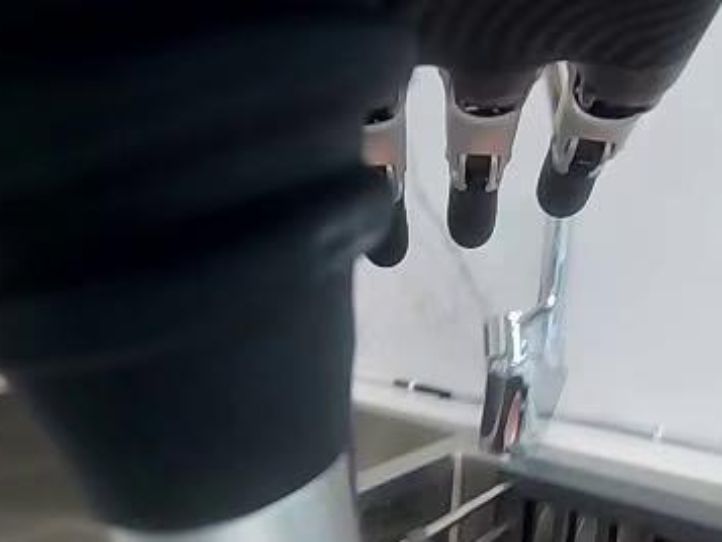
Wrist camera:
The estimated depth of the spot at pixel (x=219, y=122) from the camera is 2.2 inches.
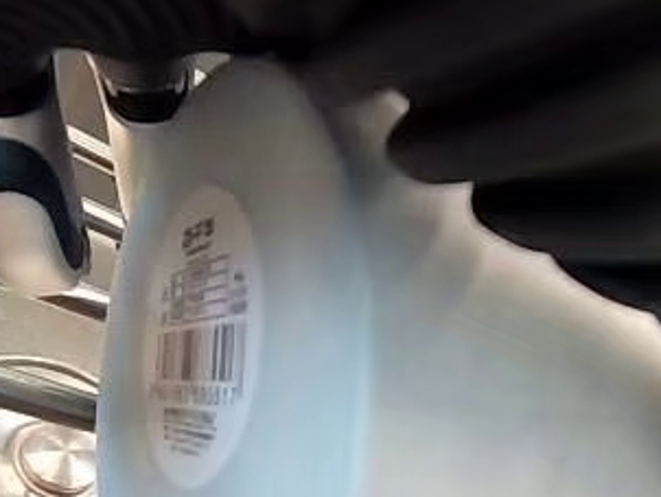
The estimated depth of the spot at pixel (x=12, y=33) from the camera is 3.7 inches.
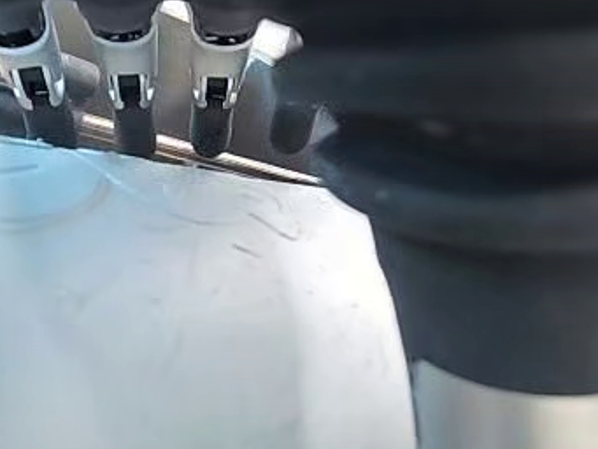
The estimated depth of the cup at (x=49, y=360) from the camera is 2.8 inches.
